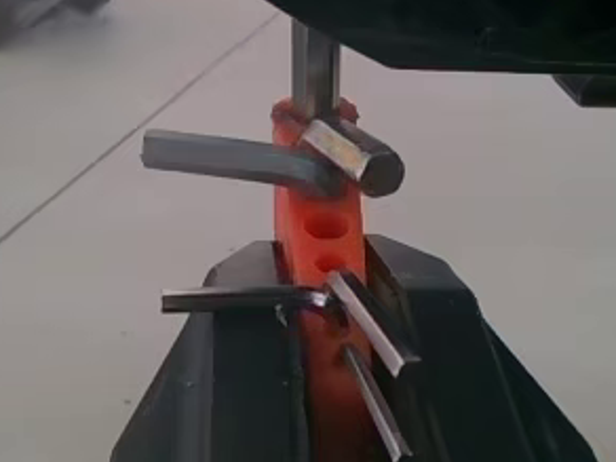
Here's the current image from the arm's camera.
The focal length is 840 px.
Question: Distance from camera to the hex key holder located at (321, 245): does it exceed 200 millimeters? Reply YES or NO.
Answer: NO

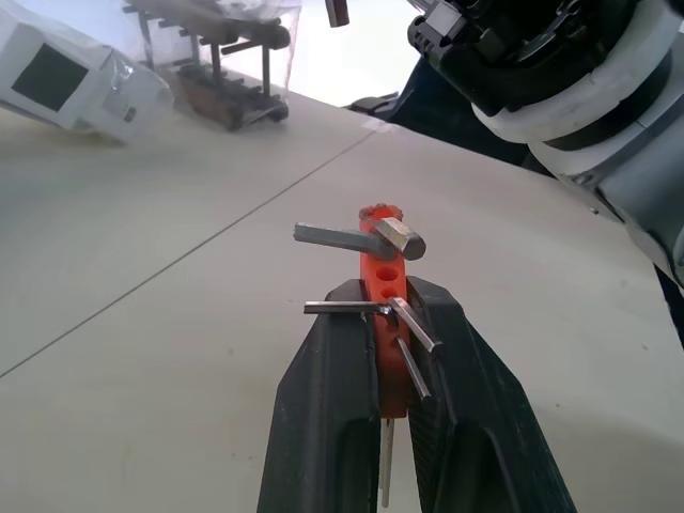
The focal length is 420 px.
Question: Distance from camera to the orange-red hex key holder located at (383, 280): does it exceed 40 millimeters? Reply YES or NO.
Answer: YES

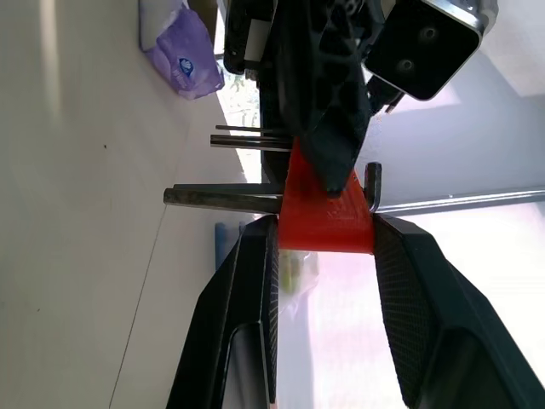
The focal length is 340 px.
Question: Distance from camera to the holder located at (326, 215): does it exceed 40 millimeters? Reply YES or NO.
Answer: YES

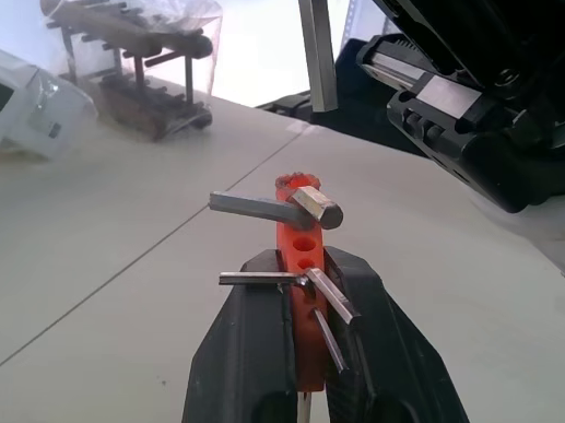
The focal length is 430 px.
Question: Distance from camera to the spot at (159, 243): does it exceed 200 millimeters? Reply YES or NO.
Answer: YES

